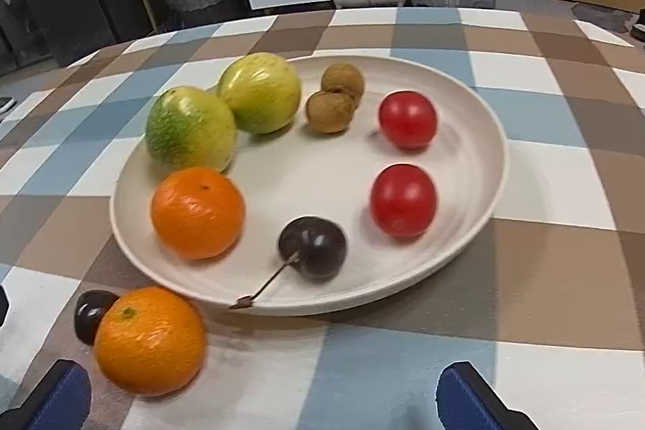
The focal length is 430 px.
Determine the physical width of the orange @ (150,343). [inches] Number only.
1.5
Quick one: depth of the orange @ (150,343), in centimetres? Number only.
13.8
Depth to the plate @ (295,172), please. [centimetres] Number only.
22.5
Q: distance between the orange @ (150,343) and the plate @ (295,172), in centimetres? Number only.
12.5
